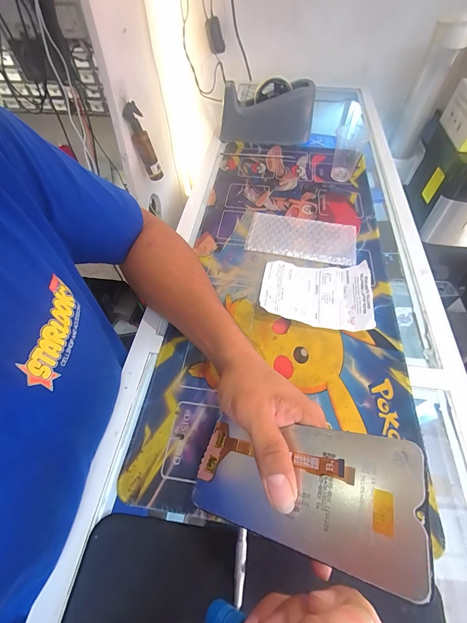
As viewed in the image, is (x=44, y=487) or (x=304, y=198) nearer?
(x=44, y=487)

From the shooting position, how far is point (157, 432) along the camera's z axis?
0.296m

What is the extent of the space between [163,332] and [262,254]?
7.64 inches

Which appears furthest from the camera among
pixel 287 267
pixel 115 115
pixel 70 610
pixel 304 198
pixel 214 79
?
pixel 214 79

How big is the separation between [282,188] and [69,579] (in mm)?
600

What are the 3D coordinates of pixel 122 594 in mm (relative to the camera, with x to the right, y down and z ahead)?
(-91, 233, 230)

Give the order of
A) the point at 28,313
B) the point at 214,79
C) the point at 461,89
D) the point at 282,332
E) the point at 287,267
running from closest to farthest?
the point at 28,313 → the point at 282,332 → the point at 287,267 → the point at 461,89 → the point at 214,79

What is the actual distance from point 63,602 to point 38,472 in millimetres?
132

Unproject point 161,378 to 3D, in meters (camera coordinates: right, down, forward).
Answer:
(-0.085, 0.079, 0.330)

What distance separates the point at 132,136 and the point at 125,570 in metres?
0.767

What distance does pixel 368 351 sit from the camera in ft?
1.144

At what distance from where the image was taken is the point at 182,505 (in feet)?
0.855

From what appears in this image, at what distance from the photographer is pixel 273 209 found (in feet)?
1.639

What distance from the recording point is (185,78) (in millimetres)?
889

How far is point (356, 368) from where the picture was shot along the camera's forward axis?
336 mm

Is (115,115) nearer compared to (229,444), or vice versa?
(229,444)

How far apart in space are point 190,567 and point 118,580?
0.061 meters

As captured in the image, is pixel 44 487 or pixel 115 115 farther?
pixel 115 115

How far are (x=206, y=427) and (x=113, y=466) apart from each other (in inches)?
3.89

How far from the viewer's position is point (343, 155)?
604 mm

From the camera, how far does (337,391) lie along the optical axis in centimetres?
32.0

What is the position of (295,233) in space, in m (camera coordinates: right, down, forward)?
(0.100, -0.126, 0.453)

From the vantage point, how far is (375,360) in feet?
1.120
